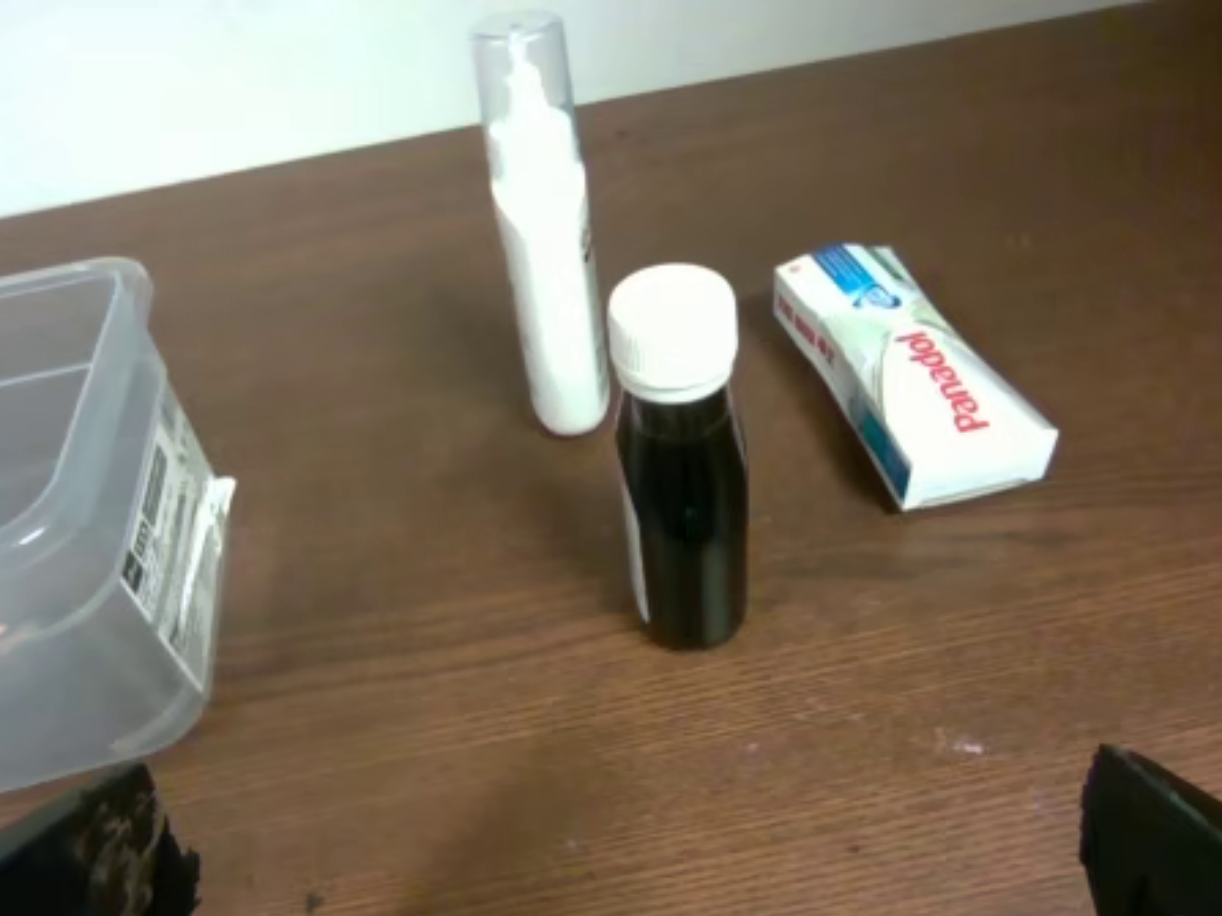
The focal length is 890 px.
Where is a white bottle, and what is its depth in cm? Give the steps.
Location: (520, 39)
Edges: (500, 229), (587, 218)
Span in pixels = sqrt((587 - 500)^2 + (229 - 218)^2) = 88 px
Physical span ≈ 2.8 cm
Distance from the camera = focal length * physical span / span in pixels = 890 * 2.8 / 88 = 28.3 cm
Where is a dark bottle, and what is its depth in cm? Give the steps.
Location: (671, 304)
Edges: (621, 461), (744, 452)
Span in pixels = sqrt((744 - 621)^2 + (461 - 452)^2) = 123 px
Physical span ≈ 3.1 cm
Distance from the camera = focal length * physical span / span in pixels = 890 * 3.1 / 123 = 22.4 cm
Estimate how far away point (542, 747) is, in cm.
25.2
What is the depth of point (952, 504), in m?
0.299
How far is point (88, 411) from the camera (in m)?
0.224
